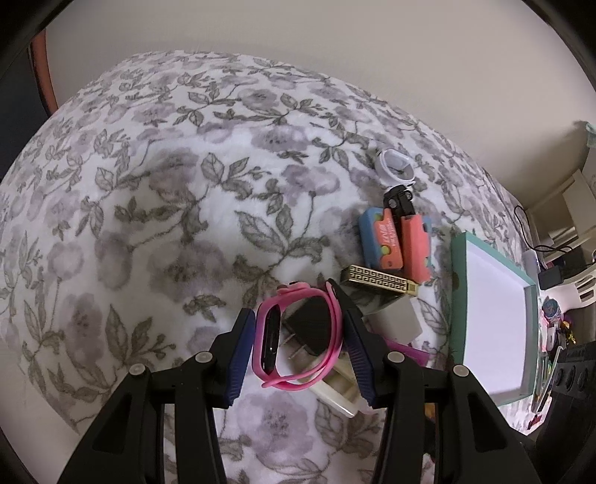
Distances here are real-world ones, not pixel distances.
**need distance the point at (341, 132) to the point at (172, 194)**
They're about 23.8 cm apart.

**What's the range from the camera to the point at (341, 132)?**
Estimated at 28.9 cm.

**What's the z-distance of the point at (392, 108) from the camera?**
Roughly 38.3 cm from the viewpoint.

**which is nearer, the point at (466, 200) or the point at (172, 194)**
The point at (172, 194).

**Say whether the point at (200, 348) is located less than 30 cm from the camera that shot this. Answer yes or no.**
Yes.

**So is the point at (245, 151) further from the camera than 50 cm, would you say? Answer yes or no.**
No.

